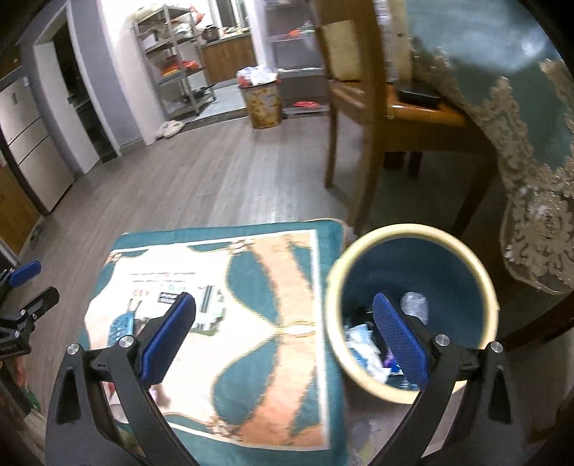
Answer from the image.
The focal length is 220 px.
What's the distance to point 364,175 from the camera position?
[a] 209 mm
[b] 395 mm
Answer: b
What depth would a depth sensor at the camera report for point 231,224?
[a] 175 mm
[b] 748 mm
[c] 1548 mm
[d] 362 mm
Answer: b
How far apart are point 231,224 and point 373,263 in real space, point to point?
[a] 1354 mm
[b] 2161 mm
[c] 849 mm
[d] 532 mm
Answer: d
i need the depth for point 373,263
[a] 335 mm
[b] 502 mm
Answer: a
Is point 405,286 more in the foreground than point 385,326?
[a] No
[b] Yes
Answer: a
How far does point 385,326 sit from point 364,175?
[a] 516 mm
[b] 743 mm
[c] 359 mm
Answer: c
